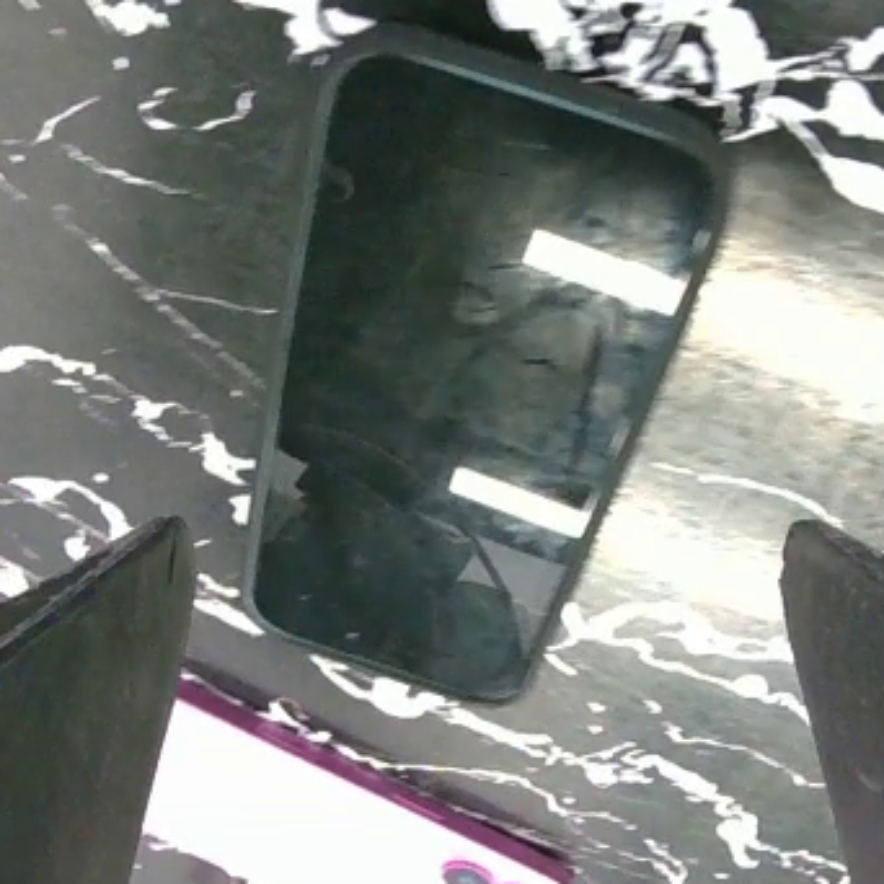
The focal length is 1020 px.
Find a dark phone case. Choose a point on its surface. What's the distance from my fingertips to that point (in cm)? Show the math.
Where the fingertips would meet: at (486, 548), depth ~ 14.9 cm
Dark phone case: at (417, 45), depth ~ 16.8 cm
Forward = object depth - fingertip depth = 16.8 - 14.9 = 1.9 cm
Right of the fingertips ~ -1.2 cm
Down from the fingertips ~ -8.1 cm
Total distance = sqrt(forward**2 + right**2 + down**2) = sqrt(1.9**2 + (-1.2)**2 + (-8.1)**2) = 8.4 cm
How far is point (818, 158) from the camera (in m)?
0.173
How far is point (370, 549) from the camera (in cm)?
22.9
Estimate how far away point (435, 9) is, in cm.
17.2
